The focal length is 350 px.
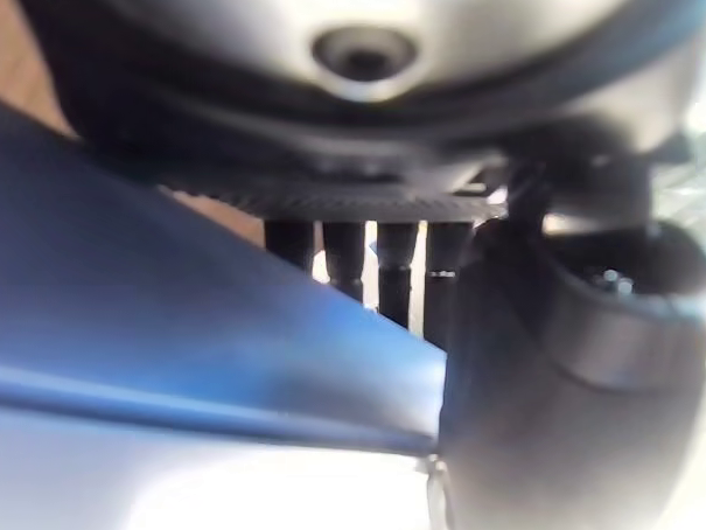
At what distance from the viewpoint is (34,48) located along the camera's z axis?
0.236m

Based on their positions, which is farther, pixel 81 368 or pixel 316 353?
pixel 316 353

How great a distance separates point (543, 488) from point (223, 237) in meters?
0.065

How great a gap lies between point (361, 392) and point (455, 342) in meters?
0.020

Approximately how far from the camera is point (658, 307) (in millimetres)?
38

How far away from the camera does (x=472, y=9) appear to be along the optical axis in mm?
39

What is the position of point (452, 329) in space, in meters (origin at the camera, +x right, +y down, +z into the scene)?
(0.017, 0.012, 0.059)

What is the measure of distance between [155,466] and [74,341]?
0.019m

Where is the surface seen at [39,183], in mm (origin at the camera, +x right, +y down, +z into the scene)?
(-40, -10, 47)

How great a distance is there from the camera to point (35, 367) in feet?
0.121

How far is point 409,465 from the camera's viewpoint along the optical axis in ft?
0.232

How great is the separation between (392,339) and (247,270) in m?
0.037

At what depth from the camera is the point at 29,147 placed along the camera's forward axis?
49mm

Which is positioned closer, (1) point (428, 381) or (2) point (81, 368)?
(2) point (81, 368)

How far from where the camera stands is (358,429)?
0.060 metres

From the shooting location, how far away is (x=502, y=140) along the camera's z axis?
0.168 ft

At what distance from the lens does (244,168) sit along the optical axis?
58mm

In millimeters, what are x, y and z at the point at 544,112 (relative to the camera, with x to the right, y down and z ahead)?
(26, -21, 47)

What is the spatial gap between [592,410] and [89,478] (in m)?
0.062

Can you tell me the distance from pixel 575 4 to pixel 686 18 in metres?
0.014

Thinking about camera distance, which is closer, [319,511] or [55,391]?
[55,391]
